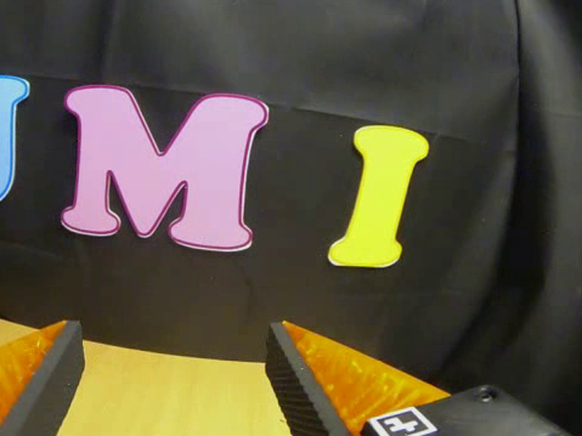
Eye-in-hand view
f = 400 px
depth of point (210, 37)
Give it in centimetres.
62.5 cm.

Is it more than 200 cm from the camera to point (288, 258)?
No.

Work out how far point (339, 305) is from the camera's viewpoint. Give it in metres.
0.844 m.

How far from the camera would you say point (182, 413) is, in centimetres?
64.3 cm.

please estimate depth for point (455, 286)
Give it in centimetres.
88.2 cm.

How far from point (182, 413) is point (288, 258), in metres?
0.407 m.

